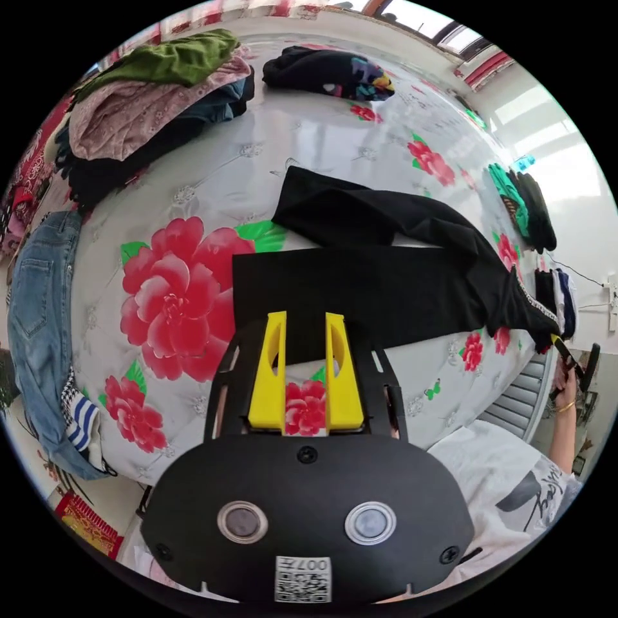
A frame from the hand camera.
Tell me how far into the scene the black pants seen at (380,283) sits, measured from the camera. 20.9 cm.
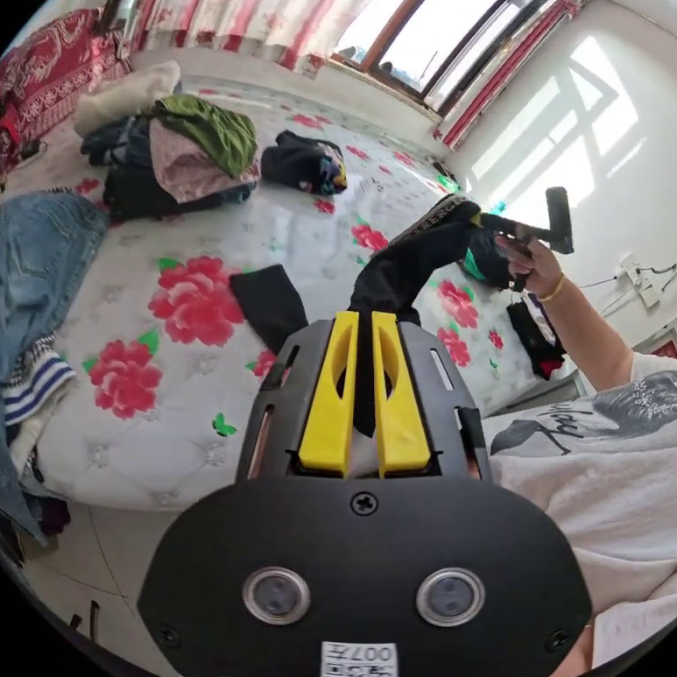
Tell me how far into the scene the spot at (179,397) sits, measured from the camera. 33.5 cm.
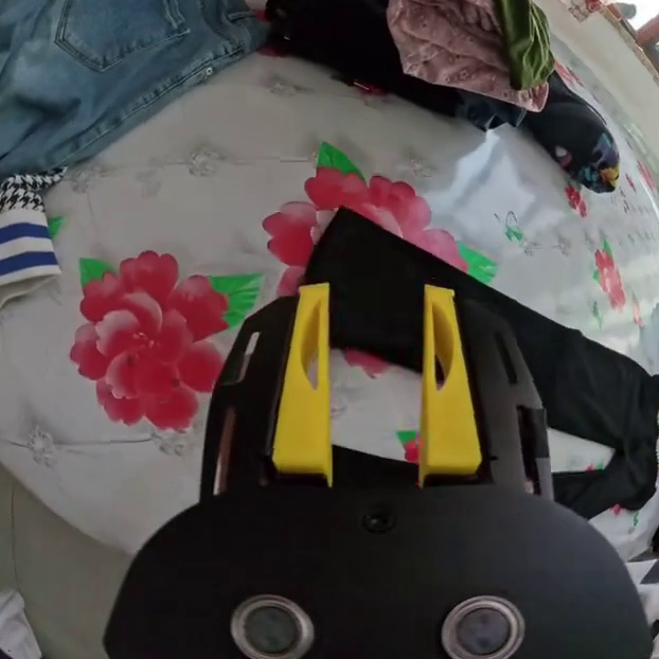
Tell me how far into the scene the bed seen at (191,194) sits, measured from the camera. 22.4 cm.
